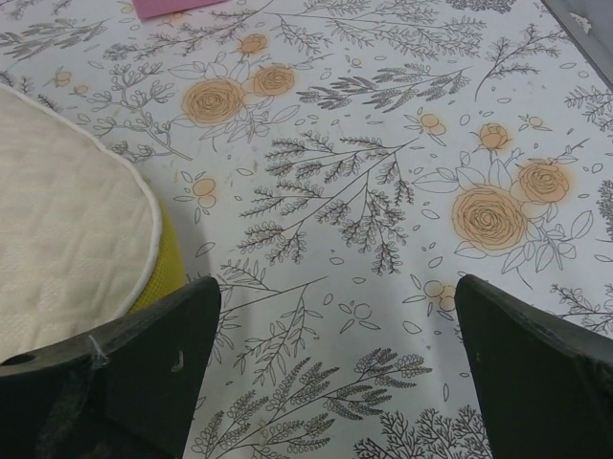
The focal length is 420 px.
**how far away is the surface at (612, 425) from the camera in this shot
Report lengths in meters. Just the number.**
0.060

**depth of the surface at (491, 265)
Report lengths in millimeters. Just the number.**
199

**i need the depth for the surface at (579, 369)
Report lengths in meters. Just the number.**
0.068

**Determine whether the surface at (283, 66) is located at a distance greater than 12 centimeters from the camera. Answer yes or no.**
Yes.

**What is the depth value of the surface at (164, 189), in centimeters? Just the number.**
23.9

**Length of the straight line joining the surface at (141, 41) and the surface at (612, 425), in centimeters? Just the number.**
33.1

